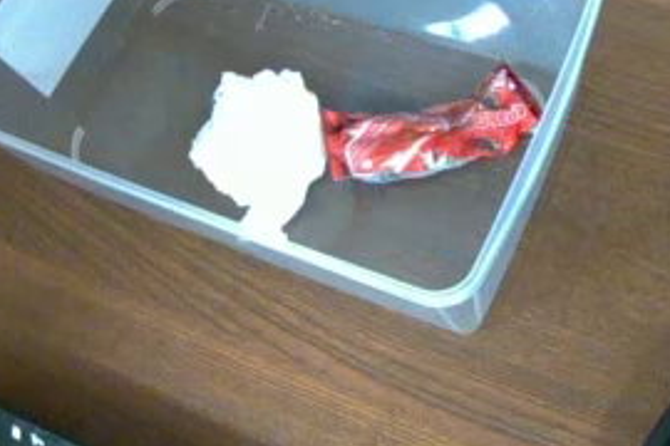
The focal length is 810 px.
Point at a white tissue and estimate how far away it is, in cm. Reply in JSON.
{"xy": [256, 154], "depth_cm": 44.4}
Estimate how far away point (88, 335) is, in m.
0.44
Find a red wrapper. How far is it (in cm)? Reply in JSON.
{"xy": [405, 144], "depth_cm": 43.2}
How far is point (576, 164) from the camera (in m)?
0.45
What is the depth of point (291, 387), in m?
0.42
